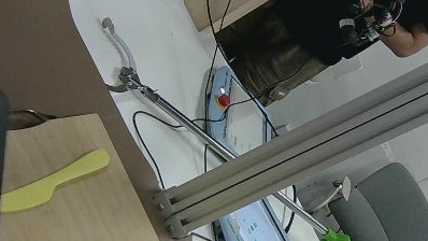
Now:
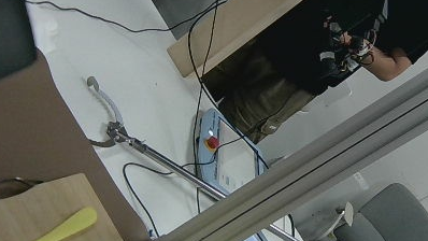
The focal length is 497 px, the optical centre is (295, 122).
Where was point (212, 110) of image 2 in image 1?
[225, 68]
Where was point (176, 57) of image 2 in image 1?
[193, 9]
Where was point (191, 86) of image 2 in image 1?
[206, 41]
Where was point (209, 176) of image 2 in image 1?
[217, 134]
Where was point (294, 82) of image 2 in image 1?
[308, 49]
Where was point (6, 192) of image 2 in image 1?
[19, 123]
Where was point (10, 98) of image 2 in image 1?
[26, 27]
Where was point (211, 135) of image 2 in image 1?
[222, 92]
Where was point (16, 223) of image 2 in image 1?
[27, 156]
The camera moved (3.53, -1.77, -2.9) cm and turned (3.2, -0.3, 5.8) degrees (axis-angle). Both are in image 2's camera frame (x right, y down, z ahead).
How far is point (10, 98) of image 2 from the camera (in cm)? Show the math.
Same point in image 1: (26, 27)
Lens distortion: small
With the camera's turn undone = (26, 27) rotated by (-3.2, 0.3, -5.8) degrees = (25, 83)
Disparity in x = 25 − 10 = 15 px
Pixels from centre = 25 − 295 = -270 px
Depth = (focal length × move right − pixels from centre × move ahead) / disparity = (497 × 3.53 − (-270) × (-2.9)) / 15 = (1754.41 − 783) / 15 = 971.41 / 15 = 64.8 cm
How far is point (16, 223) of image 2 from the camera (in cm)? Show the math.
Same point in image 1: (27, 156)
Lens distortion: small
With the camera's turn undone = (27, 156) rotated by (-3.2, 0.3, -5.8) degrees = (35, 211)
Disparity in x = 35 − 16 = 19 px
Pixels from centre = 35 − 295 = -260 px
Depth = (focal length × move right − pixels from centre × move ahead) / disparity = (497 × 3.53 − (-260) × (-2.9)) / 19 = (1754.41 − 754) / 19 = 1000.41 / 19 = 52.7 cm
